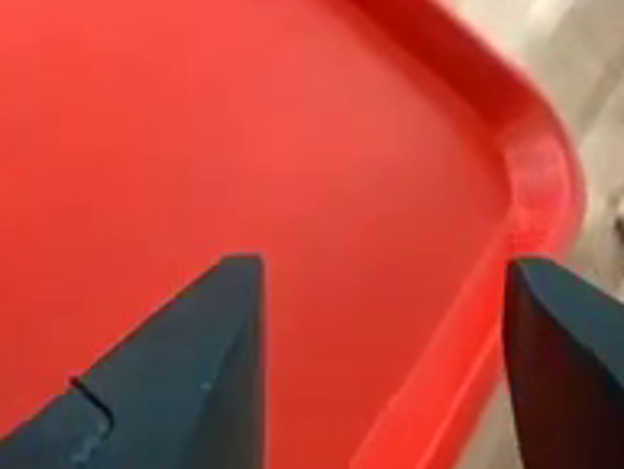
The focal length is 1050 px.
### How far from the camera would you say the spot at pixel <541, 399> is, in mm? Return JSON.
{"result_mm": 94}

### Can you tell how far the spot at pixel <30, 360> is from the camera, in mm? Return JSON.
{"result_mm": 282}

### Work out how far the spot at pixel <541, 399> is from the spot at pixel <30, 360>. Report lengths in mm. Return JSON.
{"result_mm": 212}

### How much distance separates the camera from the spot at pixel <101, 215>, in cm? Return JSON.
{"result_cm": 32.3}

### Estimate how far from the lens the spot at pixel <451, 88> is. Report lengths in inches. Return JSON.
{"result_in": 18.1}

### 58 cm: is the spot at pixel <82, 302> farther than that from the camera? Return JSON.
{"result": false}

